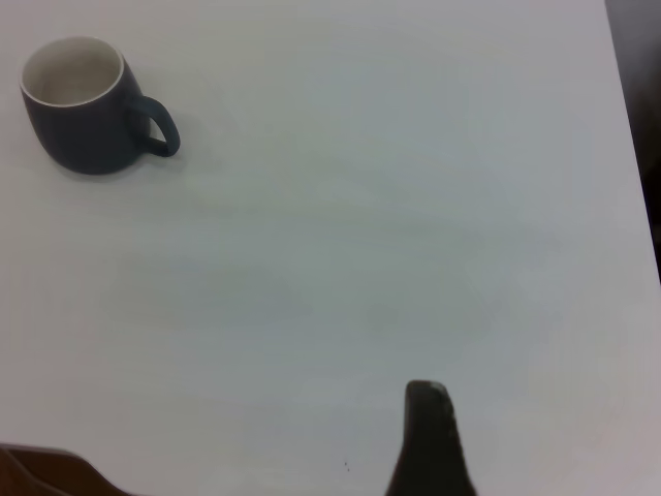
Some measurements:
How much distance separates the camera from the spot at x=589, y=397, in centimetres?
47.6 centimetres, roughly.
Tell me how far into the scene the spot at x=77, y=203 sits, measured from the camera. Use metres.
The spot at x=77, y=203 sits about 0.543 metres away.
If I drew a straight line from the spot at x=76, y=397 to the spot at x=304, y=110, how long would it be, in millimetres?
Straight line: 321 millimetres.
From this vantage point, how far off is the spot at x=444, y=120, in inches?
23.5 inches.
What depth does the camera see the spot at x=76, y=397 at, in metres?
That's 0.464 metres.
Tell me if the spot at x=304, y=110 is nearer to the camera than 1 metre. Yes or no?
yes
